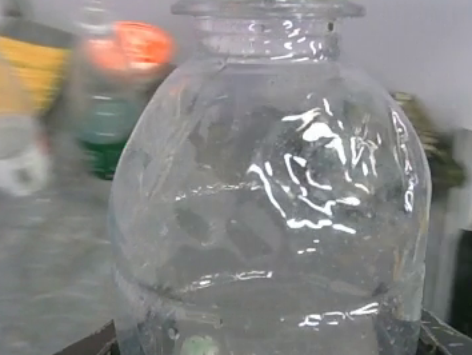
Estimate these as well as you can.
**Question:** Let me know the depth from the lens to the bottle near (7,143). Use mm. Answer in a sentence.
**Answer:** The camera is 472 mm from the bottle near (7,143).

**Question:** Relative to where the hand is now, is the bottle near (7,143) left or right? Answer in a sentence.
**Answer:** For the bottle near (7,143), it's left.

